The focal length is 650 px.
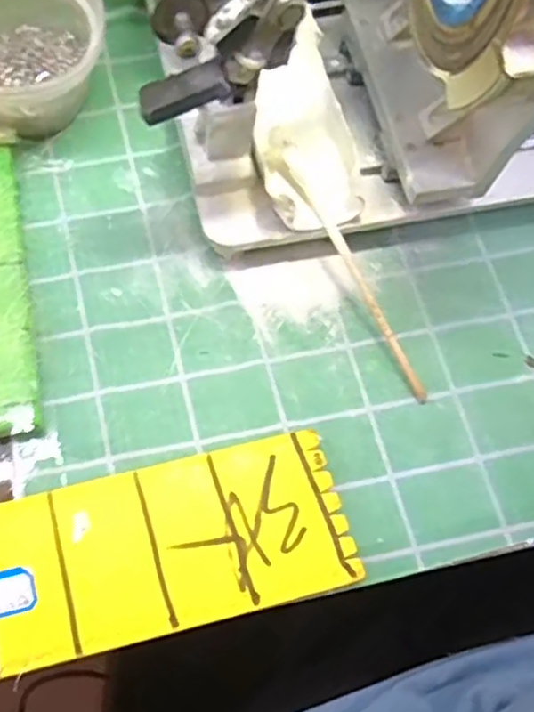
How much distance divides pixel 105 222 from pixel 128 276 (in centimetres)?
4.1

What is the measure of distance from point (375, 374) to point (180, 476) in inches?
4.99

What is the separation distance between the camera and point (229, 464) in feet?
1.07

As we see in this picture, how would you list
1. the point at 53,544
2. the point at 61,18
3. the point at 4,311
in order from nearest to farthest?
the point at 53,544
the point at 4,311
the point at 61,18

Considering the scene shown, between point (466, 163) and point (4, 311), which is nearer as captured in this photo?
point (4, 311)

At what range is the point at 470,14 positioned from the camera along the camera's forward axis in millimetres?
304

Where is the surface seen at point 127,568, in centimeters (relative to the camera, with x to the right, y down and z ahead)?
(-6.7, 10.2, 29.5)

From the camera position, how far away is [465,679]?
1.256 ft

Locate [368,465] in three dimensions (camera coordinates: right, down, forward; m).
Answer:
(0.051, 0.060, 0.352)

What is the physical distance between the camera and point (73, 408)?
33.6 cm

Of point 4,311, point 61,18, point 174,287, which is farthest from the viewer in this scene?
point 61,18

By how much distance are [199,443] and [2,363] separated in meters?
0.11

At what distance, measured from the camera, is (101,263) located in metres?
0.38

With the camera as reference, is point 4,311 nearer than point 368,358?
Yes

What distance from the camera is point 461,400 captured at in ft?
1.24

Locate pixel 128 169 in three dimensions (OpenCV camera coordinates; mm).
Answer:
(-88, -113, 414)

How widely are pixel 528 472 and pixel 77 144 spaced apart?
325mm

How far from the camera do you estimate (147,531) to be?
0.998 feet

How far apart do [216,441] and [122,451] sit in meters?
0.05

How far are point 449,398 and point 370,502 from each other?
76mm

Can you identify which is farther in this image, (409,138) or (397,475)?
(409,138)

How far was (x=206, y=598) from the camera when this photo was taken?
11.64 inches

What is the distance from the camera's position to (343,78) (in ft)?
1.42
